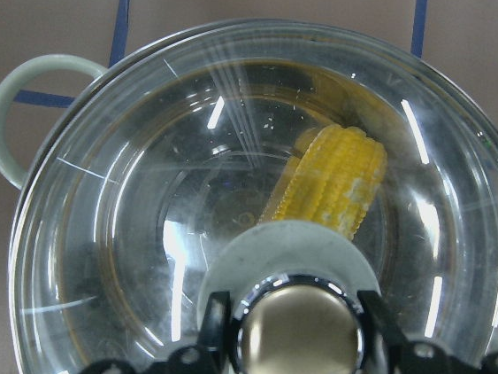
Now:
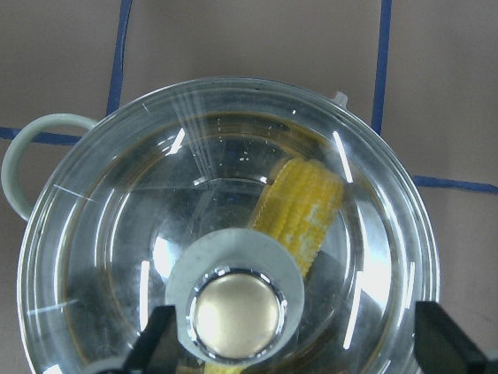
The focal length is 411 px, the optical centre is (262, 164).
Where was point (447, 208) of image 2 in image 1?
hidden
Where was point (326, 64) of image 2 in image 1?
[358, 25]
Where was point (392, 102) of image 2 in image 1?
hidden
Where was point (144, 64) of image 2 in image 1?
[152, 17]
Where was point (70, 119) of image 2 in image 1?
[70, 62]
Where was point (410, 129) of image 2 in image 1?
hidden
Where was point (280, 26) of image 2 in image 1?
out of view
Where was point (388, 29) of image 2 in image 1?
out of view
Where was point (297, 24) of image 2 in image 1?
out of view
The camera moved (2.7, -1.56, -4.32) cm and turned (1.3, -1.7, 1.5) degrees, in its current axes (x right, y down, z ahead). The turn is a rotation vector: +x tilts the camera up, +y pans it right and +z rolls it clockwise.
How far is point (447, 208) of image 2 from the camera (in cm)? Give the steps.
In image 1: hidden, so can't triangulate
Depth ≈ 39.6 cm
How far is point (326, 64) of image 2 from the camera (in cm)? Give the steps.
In image 1: (358, 25)
Lens distortion: small
Corrected for the turn = (358, 25) rotated by (-1.3, 1.7, -1.5) degrees = (367, 32)
Parallax in x = 367 − 326 = 41 px
Pixels from centre = 367 − 262 = 105 px
Depth = (focal length × move right − pixels from centre × move ahead) / parallax = (411 × 2.7 − 105 × (-4.32)) / 41 = (1109.7 − (-453.6)) / 41 = 1563.3 / 41 = 38.1 cm
